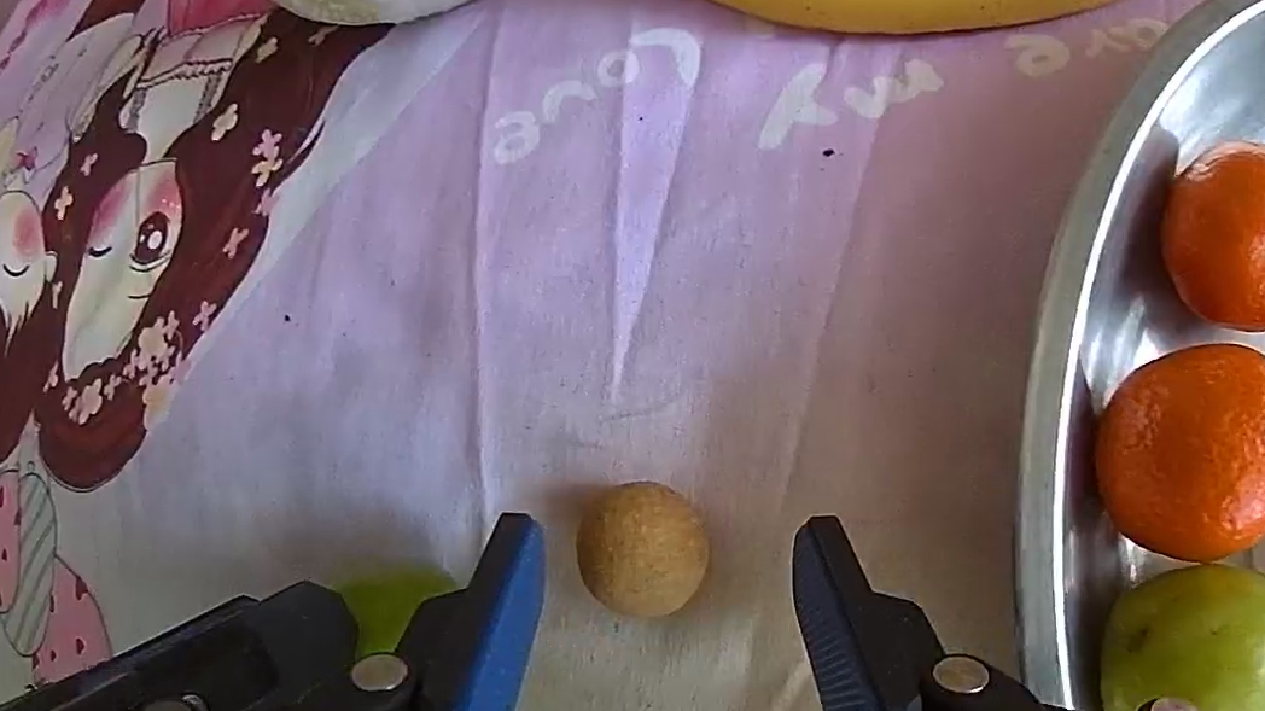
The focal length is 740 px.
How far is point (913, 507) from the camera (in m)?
0.14
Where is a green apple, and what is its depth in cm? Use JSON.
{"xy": [1226, 639], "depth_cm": 8.4}
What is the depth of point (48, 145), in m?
0.25
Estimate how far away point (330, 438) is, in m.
0.17
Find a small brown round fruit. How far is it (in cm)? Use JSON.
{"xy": [643, 541], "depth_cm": 13.2}
